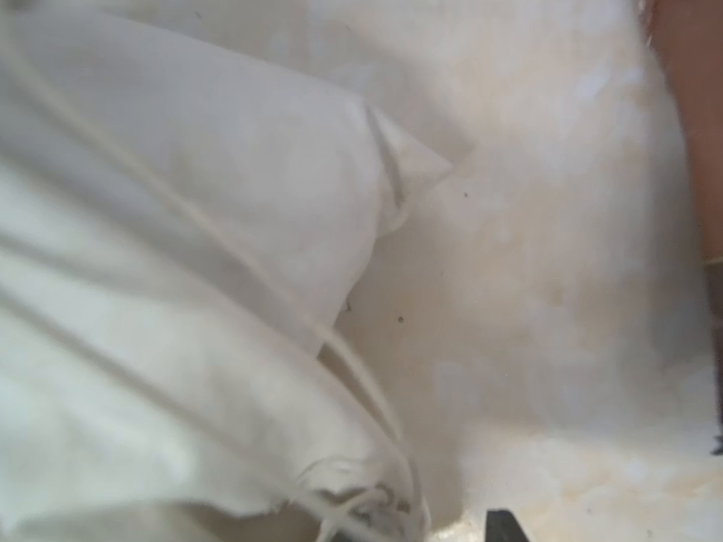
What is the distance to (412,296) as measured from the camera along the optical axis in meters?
0.140

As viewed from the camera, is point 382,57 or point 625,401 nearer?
point 625,401

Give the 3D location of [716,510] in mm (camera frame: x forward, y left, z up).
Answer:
(114, -118, -74)

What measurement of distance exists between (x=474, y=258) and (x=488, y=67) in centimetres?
6.0

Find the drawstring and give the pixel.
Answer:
(204, 229)

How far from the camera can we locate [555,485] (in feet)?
0.421

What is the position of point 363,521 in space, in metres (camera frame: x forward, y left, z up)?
(0.089, -0.001, -0.052)

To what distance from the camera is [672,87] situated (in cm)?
10.5

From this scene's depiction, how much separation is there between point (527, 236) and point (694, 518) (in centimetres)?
10.5

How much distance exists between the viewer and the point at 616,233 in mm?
121

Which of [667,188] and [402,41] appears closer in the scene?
[667,188]

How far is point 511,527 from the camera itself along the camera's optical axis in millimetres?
79

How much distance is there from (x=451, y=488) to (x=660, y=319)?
0.089 meters

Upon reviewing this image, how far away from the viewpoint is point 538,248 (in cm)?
12.9

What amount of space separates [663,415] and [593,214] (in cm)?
6.7

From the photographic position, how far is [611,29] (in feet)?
0.399

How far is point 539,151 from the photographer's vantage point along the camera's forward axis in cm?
12.8
